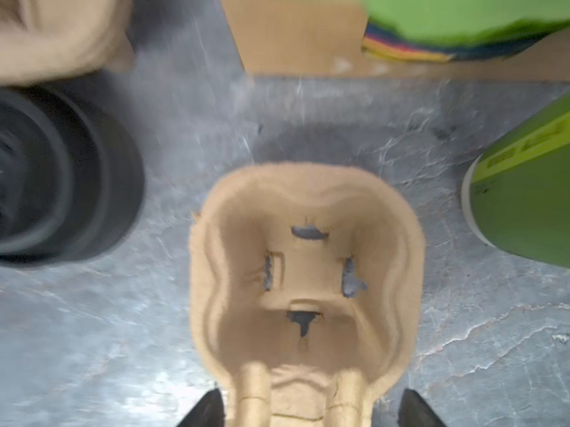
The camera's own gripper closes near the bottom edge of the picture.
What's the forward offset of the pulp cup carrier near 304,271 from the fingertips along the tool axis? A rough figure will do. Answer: about 9 centimetres
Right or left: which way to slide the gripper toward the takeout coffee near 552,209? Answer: right
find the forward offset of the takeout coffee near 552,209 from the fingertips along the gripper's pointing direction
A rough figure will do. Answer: about 3 centimetres
